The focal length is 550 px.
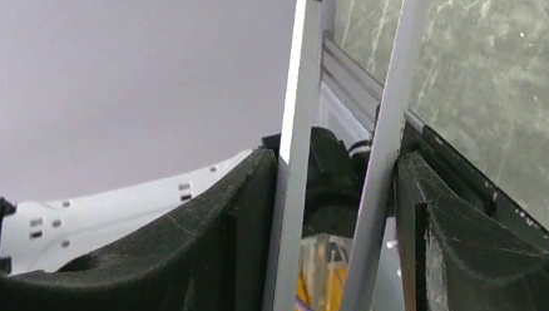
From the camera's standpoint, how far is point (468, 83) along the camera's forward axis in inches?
16.42

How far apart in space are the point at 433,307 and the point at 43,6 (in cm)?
64.0

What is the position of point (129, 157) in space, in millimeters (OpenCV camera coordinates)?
(-183, 0, 741)

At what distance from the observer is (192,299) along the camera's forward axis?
3.10 inches

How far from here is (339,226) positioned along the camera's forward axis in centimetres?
44.4

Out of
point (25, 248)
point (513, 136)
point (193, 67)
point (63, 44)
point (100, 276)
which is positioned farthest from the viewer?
point (193, 67)

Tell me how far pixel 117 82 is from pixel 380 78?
12.67 inches

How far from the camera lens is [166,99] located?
2.347 ft

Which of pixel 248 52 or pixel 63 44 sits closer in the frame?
pixel 63 44

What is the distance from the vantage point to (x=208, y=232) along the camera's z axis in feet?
0.304

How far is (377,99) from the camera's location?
1.941 ft

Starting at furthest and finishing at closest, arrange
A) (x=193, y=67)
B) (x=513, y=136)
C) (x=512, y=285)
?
(x=193, y=67) > (x=513, y=136) > (x=512, y=285)

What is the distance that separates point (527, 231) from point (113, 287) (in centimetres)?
37.3

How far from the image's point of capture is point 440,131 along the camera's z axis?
1.538 feet

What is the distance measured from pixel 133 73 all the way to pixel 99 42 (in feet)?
0.177

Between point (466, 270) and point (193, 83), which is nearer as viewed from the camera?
point (466, 270)

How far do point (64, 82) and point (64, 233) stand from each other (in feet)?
0.988

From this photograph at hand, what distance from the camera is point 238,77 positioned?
727mm

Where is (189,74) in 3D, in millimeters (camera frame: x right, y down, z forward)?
(-105, -104, 707)

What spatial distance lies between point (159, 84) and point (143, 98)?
26mm

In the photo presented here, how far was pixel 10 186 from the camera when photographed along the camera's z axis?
2.363ft

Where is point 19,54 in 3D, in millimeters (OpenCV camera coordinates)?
(-280, -114, 642)
